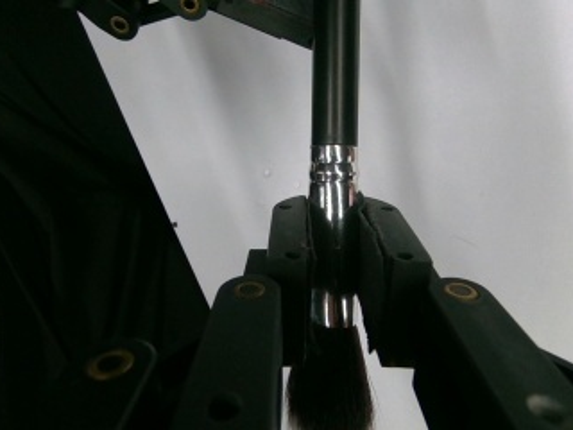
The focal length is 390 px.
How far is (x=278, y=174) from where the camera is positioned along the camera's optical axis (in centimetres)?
18.8

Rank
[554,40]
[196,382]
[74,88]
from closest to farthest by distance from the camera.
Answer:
[196,382] < [554,40] < [74,88]

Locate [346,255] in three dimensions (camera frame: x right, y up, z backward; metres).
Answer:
(0.014, -0.009, -0.088)

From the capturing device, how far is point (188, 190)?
7.69 inches

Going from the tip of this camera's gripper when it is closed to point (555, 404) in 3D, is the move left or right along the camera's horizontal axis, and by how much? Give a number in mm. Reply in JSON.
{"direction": "right", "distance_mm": 20}

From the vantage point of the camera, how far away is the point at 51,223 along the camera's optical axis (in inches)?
11.23

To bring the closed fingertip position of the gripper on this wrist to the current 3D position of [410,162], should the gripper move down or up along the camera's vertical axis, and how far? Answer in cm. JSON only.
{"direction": "up", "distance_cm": 3.1}

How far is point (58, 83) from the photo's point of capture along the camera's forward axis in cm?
28.0

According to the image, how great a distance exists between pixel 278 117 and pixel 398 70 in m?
0.058

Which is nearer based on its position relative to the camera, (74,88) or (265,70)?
(265,70)

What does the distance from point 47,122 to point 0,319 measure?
14.9cm

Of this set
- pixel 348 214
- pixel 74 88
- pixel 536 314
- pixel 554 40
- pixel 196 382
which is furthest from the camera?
pixel 74 88

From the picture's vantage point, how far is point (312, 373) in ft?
0.278

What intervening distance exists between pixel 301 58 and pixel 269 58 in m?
0.015

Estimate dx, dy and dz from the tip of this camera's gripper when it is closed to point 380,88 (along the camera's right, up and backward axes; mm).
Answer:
(30, 64, -63)

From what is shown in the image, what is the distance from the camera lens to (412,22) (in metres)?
0.167

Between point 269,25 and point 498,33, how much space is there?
123mm

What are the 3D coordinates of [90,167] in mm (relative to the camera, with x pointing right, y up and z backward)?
(-141, 34, -283)

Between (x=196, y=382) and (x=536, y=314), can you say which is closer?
(x=196, y=382)

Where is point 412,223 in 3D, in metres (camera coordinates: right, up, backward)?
(0.061, -0.004, -0.187)

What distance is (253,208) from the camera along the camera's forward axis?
19.4 cm

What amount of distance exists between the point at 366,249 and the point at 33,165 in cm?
28.5

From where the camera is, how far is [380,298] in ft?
0.247

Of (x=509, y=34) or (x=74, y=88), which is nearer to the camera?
(x=509, y=34)

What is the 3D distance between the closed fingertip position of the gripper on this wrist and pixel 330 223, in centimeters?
2.6

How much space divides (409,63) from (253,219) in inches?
4.03

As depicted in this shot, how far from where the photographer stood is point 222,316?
6.4cm
